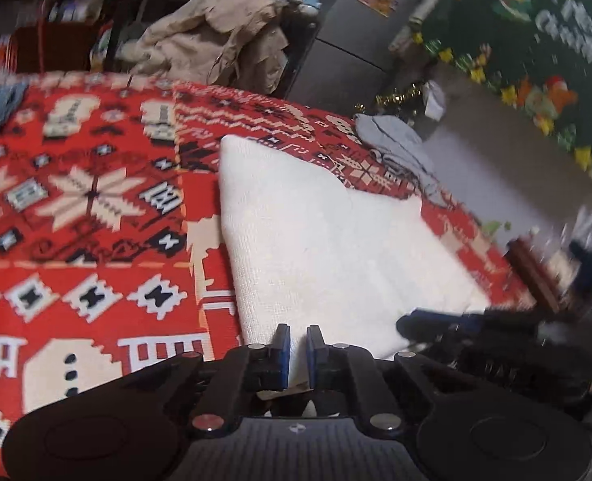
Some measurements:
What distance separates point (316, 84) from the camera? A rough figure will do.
1483 mm.

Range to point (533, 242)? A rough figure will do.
653 mm.

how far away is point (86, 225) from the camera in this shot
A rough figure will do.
186 mm.

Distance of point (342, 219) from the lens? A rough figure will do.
259 mm.

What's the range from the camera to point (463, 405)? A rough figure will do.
58 mm.

